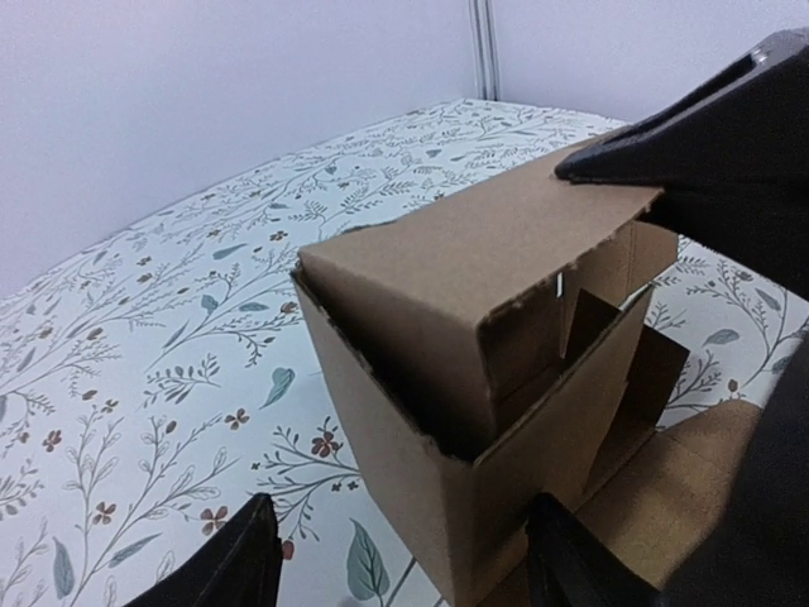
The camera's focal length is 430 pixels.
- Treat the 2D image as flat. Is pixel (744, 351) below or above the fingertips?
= above
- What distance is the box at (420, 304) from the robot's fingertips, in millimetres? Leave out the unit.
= 59
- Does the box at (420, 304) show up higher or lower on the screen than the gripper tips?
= higher
